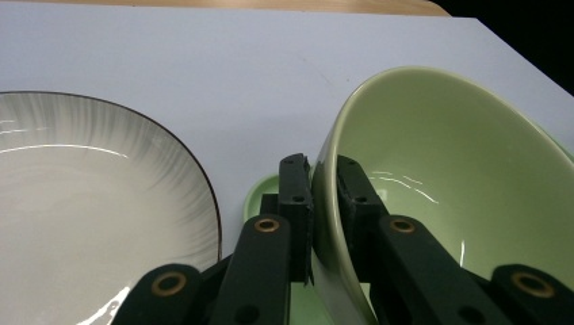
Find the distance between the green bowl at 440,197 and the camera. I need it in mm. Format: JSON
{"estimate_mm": 132}
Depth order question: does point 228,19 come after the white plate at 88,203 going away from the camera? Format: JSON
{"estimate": true}
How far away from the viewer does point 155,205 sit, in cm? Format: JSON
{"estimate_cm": 17.0}
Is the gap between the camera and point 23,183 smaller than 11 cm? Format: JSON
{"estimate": false}
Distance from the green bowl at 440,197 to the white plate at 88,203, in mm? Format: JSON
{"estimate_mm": 184}
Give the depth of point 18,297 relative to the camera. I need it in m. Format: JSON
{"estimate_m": 0.133}
